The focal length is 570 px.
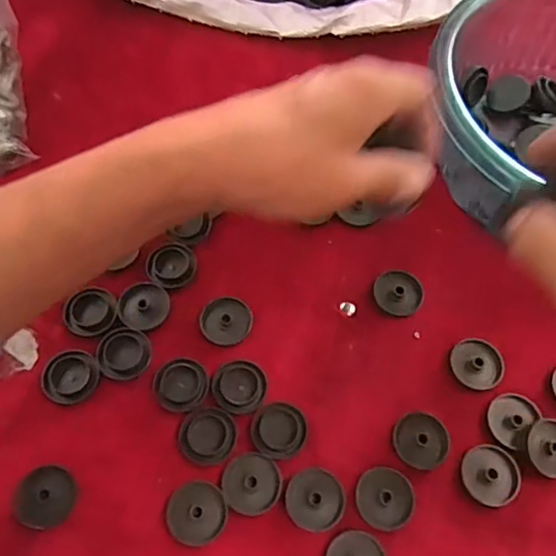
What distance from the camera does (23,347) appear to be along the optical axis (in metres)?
0.358

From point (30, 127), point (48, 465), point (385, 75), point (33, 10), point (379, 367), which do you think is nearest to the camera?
point (385, 75)

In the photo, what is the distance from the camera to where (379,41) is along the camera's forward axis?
1.560 feet

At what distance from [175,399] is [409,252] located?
0.190 metres

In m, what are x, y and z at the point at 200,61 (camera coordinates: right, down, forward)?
(-0.067, -0.186, 0.488)

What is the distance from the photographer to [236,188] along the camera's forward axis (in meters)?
0.236

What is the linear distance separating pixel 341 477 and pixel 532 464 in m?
0.113

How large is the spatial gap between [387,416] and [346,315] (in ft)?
0.237

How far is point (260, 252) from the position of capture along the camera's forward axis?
393 mm

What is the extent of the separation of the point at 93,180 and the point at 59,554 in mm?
214

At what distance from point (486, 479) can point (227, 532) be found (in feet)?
0.498

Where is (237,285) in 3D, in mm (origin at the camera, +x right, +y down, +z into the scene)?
(-27, 5, 381)

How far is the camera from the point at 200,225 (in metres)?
0.393

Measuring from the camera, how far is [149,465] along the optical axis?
1.078 feet

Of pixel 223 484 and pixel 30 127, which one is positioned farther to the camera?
pixel 30 127

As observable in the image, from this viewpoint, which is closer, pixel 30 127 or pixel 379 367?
pixel 379 367

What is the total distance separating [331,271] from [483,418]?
0.135m

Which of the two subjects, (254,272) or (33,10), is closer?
(254,272)

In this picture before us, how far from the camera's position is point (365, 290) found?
0.390 meters

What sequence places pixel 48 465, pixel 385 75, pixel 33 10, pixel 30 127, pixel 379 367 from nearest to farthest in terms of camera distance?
pixel 385 75 < pixel 48 465 < pixel 379 367 < pixel 30 127 < pixel 33 10

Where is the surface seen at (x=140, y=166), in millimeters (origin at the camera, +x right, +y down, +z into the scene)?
(-54, -43, 221)

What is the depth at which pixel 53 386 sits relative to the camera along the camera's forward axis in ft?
1.122

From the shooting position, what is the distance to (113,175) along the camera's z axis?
218 millimetres
